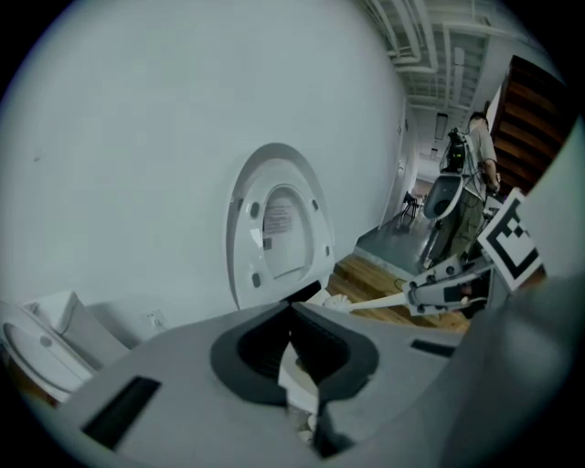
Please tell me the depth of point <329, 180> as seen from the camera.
70.4 centimeters from the camera.
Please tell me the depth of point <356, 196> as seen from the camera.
100.9 centimeters from the camera.
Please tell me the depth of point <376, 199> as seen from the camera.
140.3 centimeters from the camera.
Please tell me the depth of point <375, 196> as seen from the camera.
133.1 centimeters from the camera.
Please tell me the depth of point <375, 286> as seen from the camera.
99.8 centimeters from the camera.
